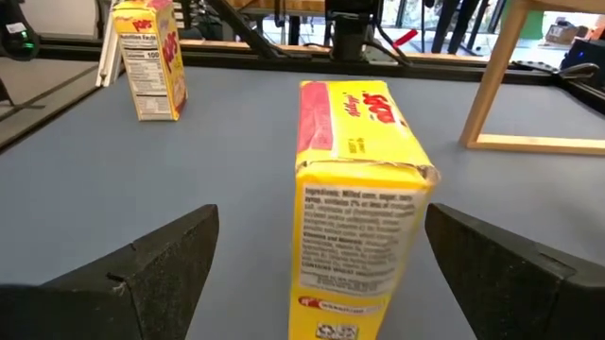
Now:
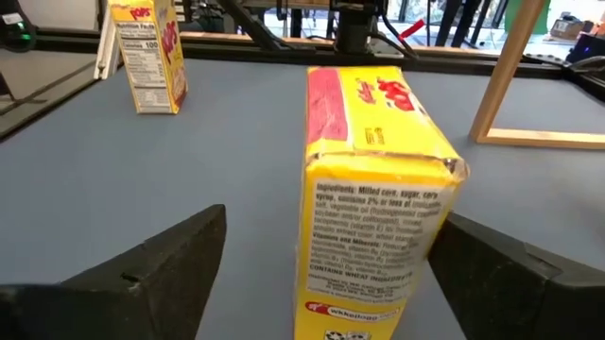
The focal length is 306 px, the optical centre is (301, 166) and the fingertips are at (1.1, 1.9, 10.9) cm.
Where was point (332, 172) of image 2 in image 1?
[318, 177]
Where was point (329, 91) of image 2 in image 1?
[318, 104]
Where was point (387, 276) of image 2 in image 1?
[370, 271]
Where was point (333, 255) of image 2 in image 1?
[321, 252]
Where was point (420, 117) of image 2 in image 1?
[399, 129]
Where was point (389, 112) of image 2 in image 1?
[372, 124]
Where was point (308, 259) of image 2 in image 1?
[300, 256]
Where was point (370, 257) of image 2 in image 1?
[354, 254]
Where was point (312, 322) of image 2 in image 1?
[305, 316]
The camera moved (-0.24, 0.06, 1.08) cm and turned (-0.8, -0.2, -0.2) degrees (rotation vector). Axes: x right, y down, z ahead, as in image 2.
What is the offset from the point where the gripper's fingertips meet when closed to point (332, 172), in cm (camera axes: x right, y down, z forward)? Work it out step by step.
Match in image 1: (318, 177)
Lens distortion: small
Without the rotation = (318, 177) rotated by (0.8, 0.2, 0.2) degrees = (319, 173)
Parallax in x = 319 - 332 = -13 px
Pixels from centre = 319 - 301 = 18 px
Depth = (focal length × move right - pixels from centre × move ahead) / parallax = (306 × (-0.24) - 18 × 1.08) / (-13) = (-73.44 - 19.44) / (-13) = -92.88 / (-13) = 7.1 cm
Right of the camera = (x - centre x) × depth / focal length = (332 - 301) × 7.1 / 306 = 0.7 cm
Down from the camera = (y - centre y) × depth / focal length = (172 - 166) × 7.1 / 306 = 0.1 cm
From the fingertips = (right, down, depth) - fingertips = (0.7, 0.1, 7.1) - (1.1, 1.9, 10.9) = (-0.4, -1.8, -3.8) cm
Between the fingers? no
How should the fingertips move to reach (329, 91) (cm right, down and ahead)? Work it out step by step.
Match in image 1: (318, 104)
Lens distortion: small, but the point shifts too little to triangulate reliably
Depth ≈ 10.5 cm
Right of the camera = (x - centre x) × depth / focal length = (329 - 301) × 10.5 / 306 = 1.0 cm
Down from the camera = (y - centre y) × depth / focal length = (91 - 166) × 10.5 / 306 = -2.6 cm
From the fingertips = (right, down, depth) - fingertips = (1.0, -2.6, 10.5) - (1.1, 1.9, 10.9) = (-0.1, -4.5, -0.4) cm
Between the fingers? no
